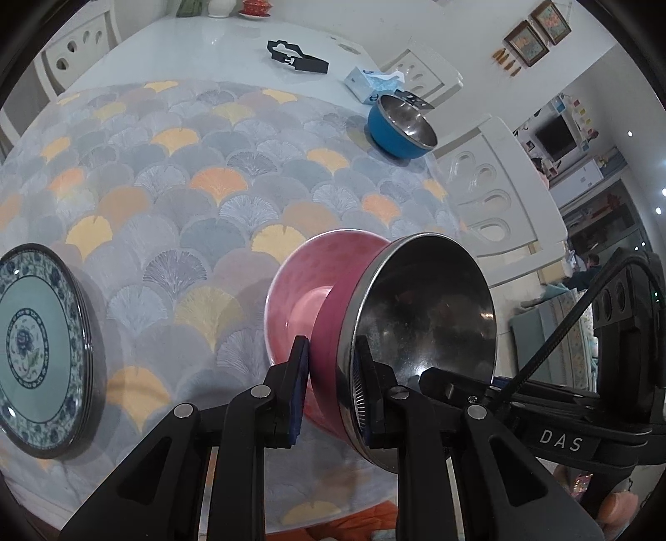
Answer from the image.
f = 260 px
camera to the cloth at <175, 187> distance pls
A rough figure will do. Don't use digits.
Twenty centimetres
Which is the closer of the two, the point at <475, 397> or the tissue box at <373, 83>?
The point at <475, 397>
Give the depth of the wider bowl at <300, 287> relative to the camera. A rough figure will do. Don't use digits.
Nineteen centimetres
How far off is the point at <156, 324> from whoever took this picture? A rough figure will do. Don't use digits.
Sixteen centimetres
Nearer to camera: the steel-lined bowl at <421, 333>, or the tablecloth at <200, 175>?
The steel-lined bowl
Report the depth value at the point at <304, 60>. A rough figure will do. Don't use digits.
Thirty-eight centimetres
